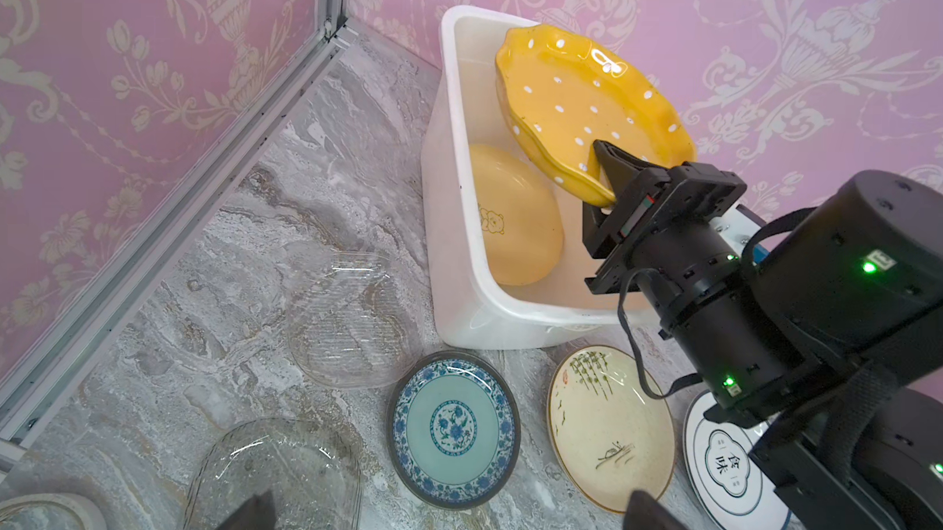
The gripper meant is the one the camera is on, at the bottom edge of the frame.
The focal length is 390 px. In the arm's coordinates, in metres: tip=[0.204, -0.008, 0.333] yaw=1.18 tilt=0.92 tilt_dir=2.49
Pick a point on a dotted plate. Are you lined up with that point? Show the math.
Dotted plate: pixel (578, 99)
Spot straight below the gripper: (334, 484)
Error right in the image ≈ 0.160 m
Error up in the image ≈ 0.293 m
Image right, in the arm's axes = (cos(yaw), sin(yaw)) = (cos(1.18), sin(1.18)) = (0.381, 0.925)
Image up, in the arm's axes = (-sin(yaw), cos(yaw)) = (-0.925, 0.381)
Move = error right × image right + error up × image up = 0.160 × (0.381, 0.925) + 0.293 × (-0.925, 0.381) = (-0.210, 0.260) m
New position = tip + move = (0.204, -0.008) + (-0.210, 0.260) = (-0.006, 0.252) m
Length of the move = √((-0.210)² + 0.260²) = 0.334 m
Lined up (within 0.02 m)? 0.334 ≥ 0.02, so no
